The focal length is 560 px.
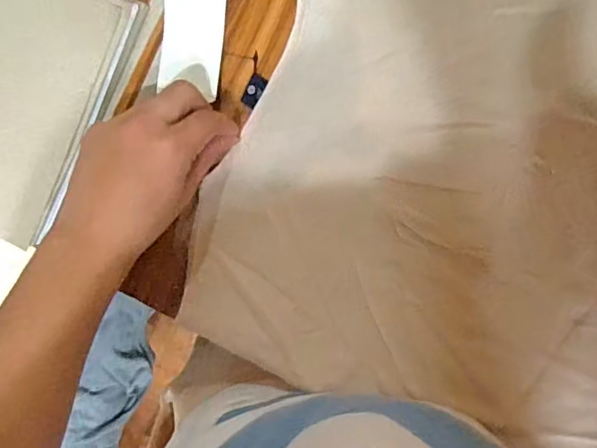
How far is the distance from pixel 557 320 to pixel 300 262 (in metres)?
0.204

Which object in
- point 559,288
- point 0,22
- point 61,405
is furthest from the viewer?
point 559,288

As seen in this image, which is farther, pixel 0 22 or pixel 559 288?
pixel 559 288

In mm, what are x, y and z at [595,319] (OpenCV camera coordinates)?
(227, 73, 453)

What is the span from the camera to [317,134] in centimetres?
42.7

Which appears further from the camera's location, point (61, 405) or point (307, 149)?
point (307, 149)

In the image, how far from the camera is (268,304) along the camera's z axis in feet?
1.474

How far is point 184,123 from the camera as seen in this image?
1.221 ft

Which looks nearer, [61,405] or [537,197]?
[61,405]

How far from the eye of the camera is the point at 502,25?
0.423 metres

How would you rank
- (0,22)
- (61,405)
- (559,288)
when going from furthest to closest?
(559,288) → (0,22) → (61,405)

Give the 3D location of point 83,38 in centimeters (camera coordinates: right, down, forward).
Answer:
(-16.4, -14.1, 40.9)

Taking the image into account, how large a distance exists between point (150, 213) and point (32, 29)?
0.608 feet

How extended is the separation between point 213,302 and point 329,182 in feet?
0.440

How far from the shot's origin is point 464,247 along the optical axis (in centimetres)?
44.5

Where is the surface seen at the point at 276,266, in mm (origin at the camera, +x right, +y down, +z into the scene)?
(-19, 34, 446)

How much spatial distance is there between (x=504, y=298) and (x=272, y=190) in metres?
0.199

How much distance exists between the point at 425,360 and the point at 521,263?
10.5 centimetres

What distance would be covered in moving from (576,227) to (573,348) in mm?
96

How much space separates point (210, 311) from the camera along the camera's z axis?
0.449 m

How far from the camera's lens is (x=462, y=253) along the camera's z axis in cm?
44.6

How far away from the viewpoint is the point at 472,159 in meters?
0.435

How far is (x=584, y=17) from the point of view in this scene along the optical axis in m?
0.417
